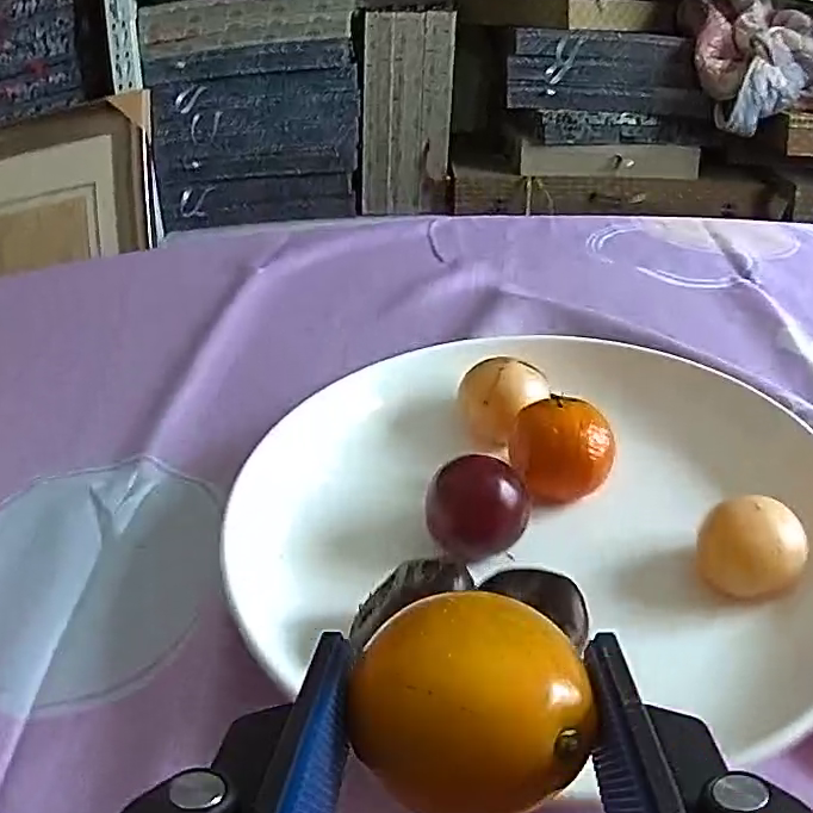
Which direction, right or left, would a camera pan that heads away from the white plate at 707,396?
Left
To push the white plate at 707,396 aside, should the gripper travel along the right or left part of the frame?
Right
